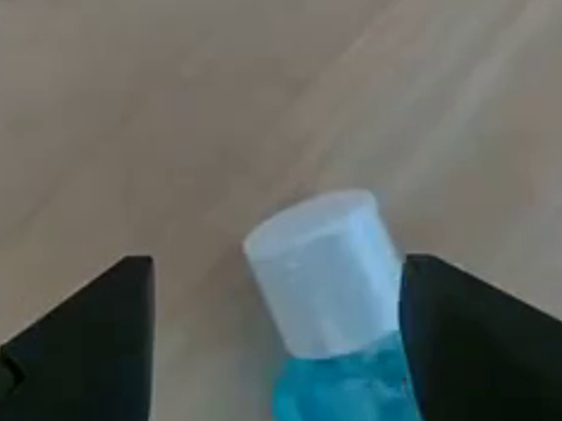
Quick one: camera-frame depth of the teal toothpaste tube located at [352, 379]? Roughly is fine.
0.13 meters
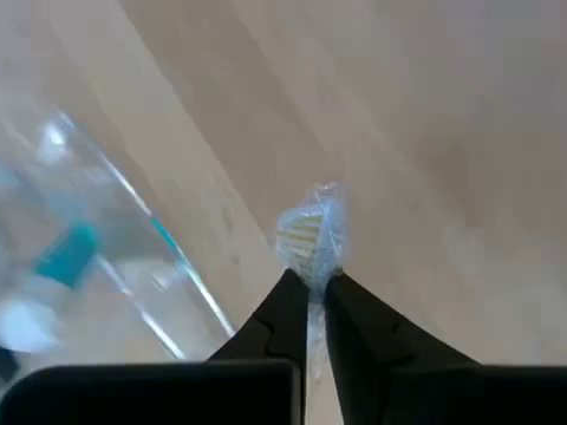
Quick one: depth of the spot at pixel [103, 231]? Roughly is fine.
0.23 meters
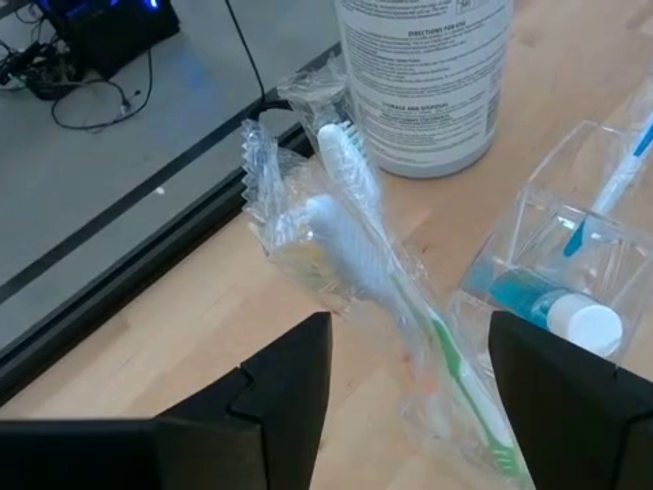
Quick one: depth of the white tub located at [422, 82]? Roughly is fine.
0.25 meters
